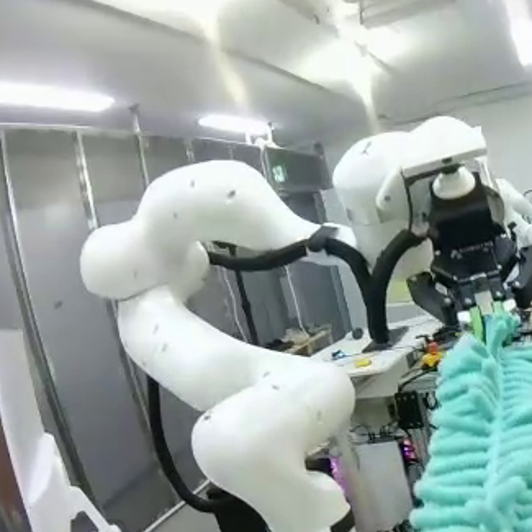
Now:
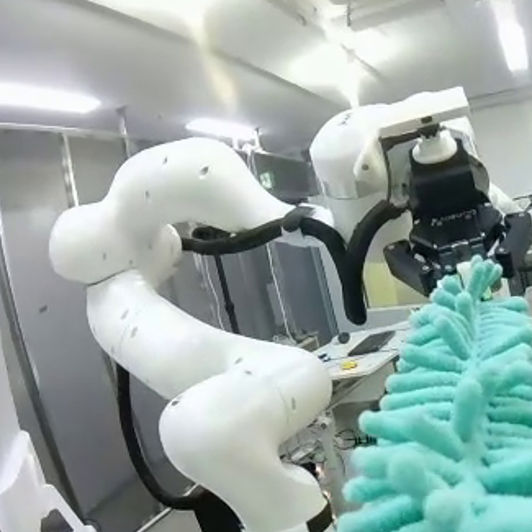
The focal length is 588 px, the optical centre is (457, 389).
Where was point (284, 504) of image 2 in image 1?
[309, 511]
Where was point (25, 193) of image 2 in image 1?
[39, 192]
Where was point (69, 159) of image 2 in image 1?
[83, 158]
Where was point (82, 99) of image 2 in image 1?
[96, 98]
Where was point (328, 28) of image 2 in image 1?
[341, 26]
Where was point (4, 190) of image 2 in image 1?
[18, 189]
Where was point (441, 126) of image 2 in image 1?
[460, 164]
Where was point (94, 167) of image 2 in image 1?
[107, 164]
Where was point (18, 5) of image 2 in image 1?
[31, 8]
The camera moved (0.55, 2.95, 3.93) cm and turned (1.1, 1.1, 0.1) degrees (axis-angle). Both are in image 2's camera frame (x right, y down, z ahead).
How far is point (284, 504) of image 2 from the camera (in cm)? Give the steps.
Match in image 1: (309, 511)
Lens distortion: too large to triangulate
Depth by eye ≈ 66.7 cm
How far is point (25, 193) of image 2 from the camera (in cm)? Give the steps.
Match in image 1: (39, 192)
Lens distortion: too large to triangulate
Depth by eye ≈ 257.6 cm
